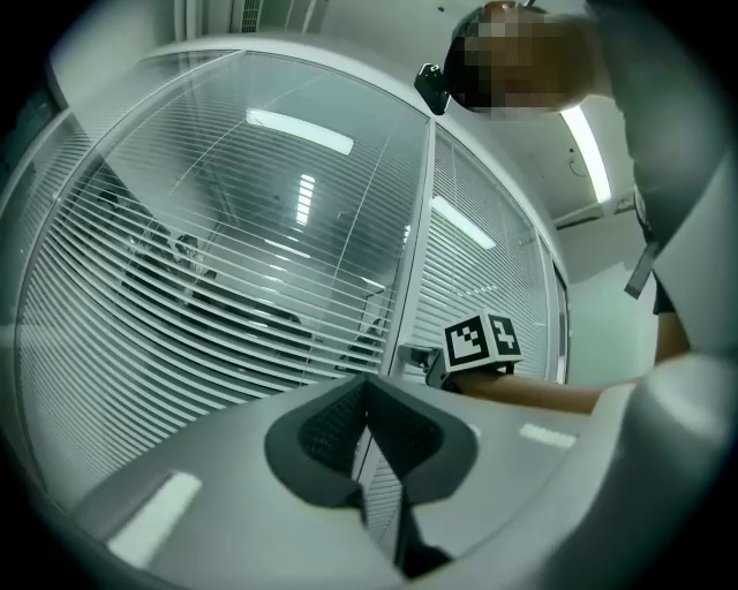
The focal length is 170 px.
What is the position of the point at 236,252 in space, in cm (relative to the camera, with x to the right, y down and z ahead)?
(-23.6, -7.3, 26.7)

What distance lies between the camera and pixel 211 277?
0.248m

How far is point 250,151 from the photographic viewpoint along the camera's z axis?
0.304 metres

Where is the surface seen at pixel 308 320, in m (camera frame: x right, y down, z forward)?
(-0.111, 0.051, 0.313)

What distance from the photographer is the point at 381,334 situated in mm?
371

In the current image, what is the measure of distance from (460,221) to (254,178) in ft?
2.155

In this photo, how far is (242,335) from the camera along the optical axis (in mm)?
256

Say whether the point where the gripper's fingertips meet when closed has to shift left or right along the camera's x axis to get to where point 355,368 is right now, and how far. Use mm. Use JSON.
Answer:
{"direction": "left", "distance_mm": 32}

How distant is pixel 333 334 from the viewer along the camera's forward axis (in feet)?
1.080

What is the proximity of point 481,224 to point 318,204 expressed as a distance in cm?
67.4

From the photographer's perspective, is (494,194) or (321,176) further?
(494,194)

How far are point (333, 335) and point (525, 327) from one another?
2.963ft

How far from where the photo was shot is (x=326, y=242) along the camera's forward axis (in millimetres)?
353

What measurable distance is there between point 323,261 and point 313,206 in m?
0.130

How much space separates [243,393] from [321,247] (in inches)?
12.35

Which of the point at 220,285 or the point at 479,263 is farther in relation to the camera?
the point at 479,263

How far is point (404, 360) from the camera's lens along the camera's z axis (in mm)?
331

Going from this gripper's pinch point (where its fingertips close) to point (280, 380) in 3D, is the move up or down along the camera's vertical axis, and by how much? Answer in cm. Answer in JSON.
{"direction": "down", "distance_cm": 10.3}

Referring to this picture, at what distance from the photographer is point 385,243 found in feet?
1.362

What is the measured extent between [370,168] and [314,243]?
305 millimetres

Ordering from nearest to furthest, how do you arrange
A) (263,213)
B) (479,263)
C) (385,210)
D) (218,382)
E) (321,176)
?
(218,382) → (263,213) → (321,176) → (385,210) → (479,263)

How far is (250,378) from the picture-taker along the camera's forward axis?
0.808ft

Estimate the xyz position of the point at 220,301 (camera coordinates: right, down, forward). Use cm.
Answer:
(-25.5, 1.4, 24.9)

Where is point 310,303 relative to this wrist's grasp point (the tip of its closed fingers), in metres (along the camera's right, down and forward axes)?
(-0.115, -0.034, 0.206)

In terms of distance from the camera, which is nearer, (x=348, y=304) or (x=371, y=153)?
(x=348, y=304)

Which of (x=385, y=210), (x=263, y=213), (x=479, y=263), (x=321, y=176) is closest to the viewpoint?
(x=263, y=213)

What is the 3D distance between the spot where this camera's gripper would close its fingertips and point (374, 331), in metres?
0.257
